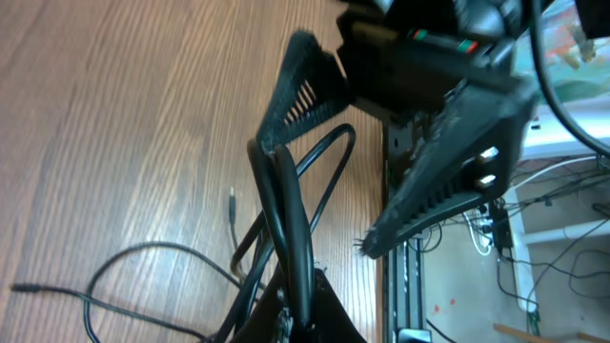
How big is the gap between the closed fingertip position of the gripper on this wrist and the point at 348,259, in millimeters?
387

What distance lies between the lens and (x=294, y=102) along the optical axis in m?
0.200

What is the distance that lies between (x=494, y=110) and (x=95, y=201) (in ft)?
1.483

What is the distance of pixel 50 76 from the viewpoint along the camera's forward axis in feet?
1.436

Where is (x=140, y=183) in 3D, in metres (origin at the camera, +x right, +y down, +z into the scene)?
(-0.227, 0.015, 0.422)

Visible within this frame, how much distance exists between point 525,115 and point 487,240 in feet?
5.635

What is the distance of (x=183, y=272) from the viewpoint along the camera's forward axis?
0.400 meters

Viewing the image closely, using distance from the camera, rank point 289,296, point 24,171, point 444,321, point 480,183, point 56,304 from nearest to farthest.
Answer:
point 289,296 → point 480,183 → point 56,304 → point 24,171 → point 444,321

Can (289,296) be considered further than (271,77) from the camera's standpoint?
No

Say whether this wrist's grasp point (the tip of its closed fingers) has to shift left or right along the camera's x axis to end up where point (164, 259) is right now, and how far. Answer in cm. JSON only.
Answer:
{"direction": "left", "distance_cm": 18.3}

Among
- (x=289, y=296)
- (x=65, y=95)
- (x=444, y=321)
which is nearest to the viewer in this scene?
(x=289, y=296)

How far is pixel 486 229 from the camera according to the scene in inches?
62.29

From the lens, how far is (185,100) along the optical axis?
47.8cm

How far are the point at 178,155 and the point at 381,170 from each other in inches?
12.77

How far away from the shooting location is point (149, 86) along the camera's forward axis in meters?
0.471

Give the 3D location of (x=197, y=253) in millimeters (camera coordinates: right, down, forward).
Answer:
(-144, 108, 410)

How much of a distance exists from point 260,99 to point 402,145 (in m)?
0.247

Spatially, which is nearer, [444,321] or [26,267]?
[26,267]

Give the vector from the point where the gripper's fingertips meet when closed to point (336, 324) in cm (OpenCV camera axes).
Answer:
(0.7, -0.4, -3.5)

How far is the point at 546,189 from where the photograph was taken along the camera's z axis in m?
1.583

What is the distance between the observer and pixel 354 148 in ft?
1.734

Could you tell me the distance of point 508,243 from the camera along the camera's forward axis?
1.582 meters

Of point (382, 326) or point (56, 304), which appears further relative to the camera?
point (382, 326)

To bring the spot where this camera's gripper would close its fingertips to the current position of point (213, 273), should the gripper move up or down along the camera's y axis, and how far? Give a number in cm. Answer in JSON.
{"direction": "down", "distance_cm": 10.1}

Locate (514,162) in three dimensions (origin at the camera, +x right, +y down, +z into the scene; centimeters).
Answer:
(9.1, -0.4, 13.4)

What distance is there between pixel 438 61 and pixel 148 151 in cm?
41.5

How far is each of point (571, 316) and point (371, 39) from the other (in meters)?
2.056
